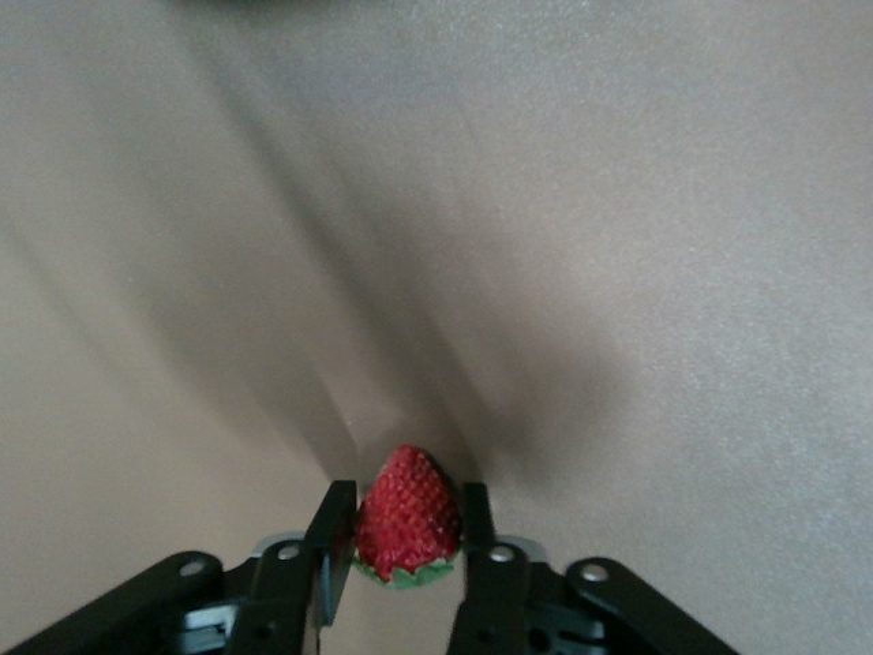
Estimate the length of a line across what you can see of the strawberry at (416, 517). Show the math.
Real span ~ 3.4 cm
Opposite edges: (379, 581), (443, 472)
Apparent span = sqrt((443 - 379)**2 + (581 - 472)**2) = 126 px
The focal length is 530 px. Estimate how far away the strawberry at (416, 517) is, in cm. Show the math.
Depth = focal length * real span / apparent span = 530 * 3.4 / 126 = 14.3 cm
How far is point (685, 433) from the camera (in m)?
0.14
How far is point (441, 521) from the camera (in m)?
0.14
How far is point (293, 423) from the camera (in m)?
0.17
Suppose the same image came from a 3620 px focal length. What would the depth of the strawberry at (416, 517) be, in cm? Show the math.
Depth = focal length * real span / apparent span = 3620 * 3.4 / 126 = 97.7 cm
